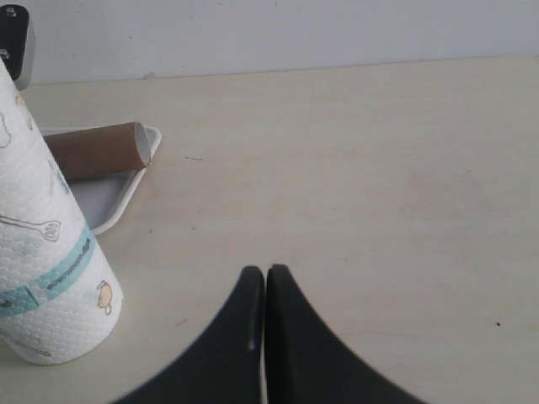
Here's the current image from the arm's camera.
The gripper's remaining advance to be level with the roll at 61,290 is 11.6 cm.
The gripper's remaining advance to be level with the tray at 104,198 is 28.9 cm.
Seen from the wrist camera, the tray is offset from the fingertips by 16.2 cm to the left.
